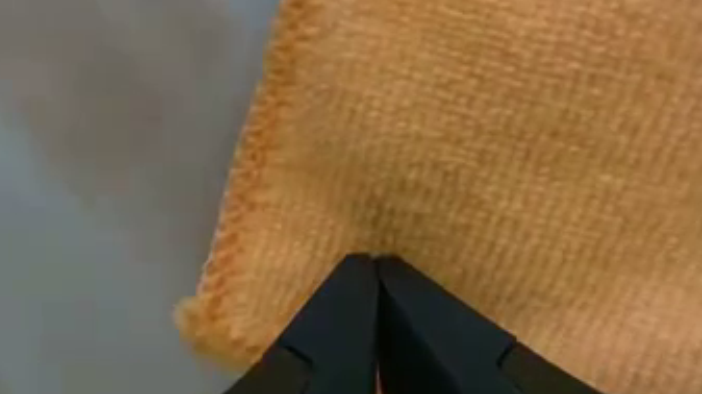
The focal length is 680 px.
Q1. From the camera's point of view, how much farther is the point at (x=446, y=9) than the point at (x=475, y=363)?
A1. 28 millimeters

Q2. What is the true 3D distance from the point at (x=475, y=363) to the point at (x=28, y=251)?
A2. 89 millimeters

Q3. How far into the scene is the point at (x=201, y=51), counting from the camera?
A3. 107 millimeters

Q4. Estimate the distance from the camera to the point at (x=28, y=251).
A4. 123 millimeters

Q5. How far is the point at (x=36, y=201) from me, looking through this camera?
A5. 120 millimeters

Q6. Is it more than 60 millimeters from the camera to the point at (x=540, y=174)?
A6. Yes

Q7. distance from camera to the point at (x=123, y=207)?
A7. 116 millimeters

